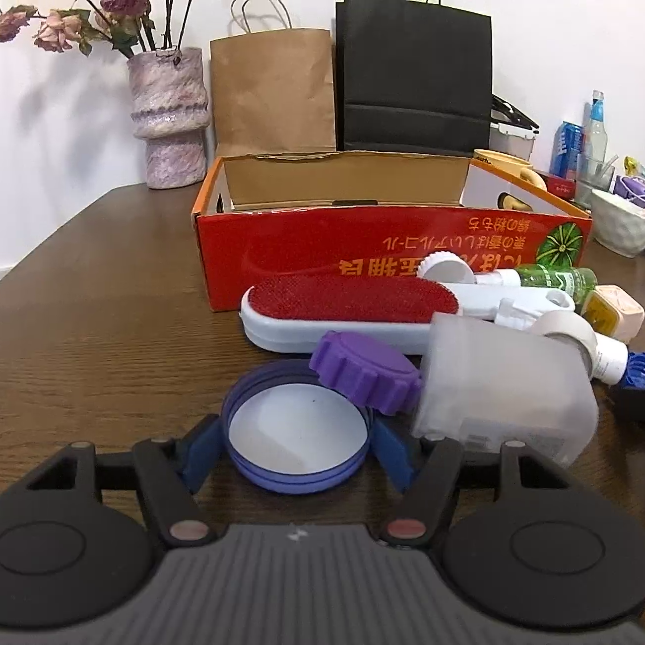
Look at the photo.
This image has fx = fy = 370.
which one closer to camera, the brown paper bag or the lilac lid at [352, 363]?
the lilac lid
What would the lilac lid at [352, 363] measure tip to tip, in centimeters? Round it.
5 cm
